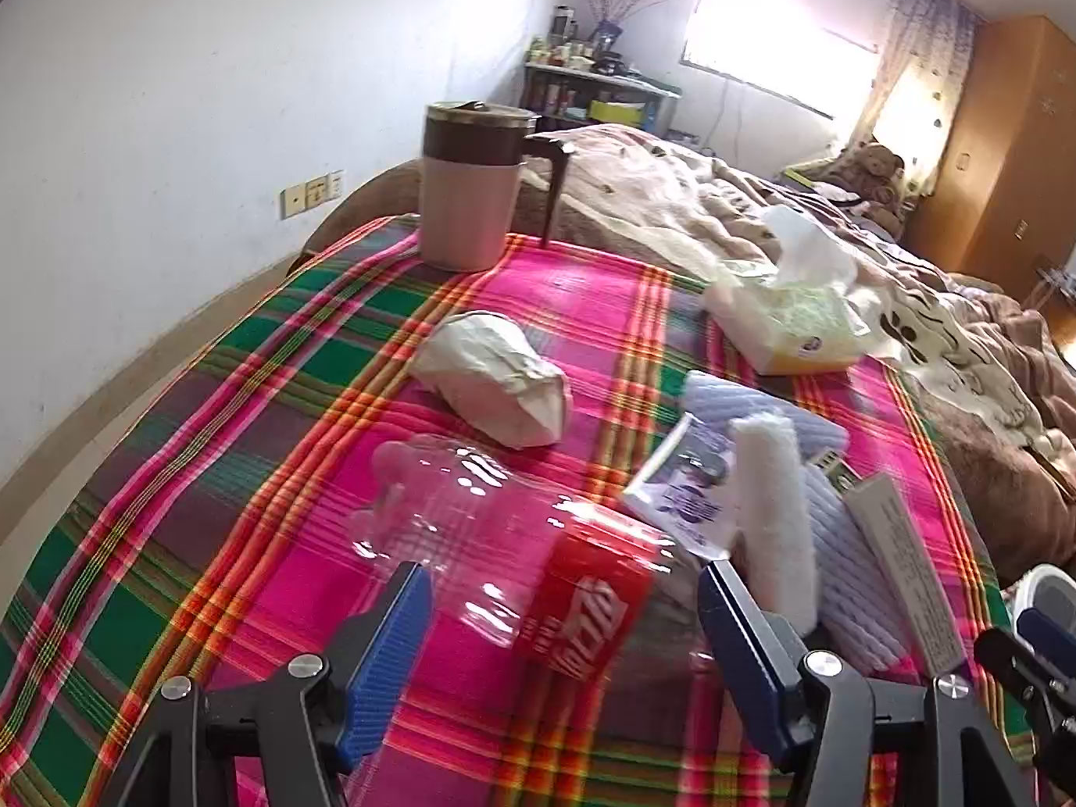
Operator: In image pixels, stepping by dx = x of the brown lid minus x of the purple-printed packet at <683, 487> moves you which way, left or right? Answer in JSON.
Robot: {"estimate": "left"}
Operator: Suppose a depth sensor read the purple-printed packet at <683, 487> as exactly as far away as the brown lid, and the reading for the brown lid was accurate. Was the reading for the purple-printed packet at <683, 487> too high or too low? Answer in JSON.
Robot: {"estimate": "too high"}
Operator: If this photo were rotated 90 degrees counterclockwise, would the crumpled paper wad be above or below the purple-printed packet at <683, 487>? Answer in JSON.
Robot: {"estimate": "below"}
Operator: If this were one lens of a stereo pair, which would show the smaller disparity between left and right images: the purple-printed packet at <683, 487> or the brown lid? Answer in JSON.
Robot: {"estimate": "the brown lid"}
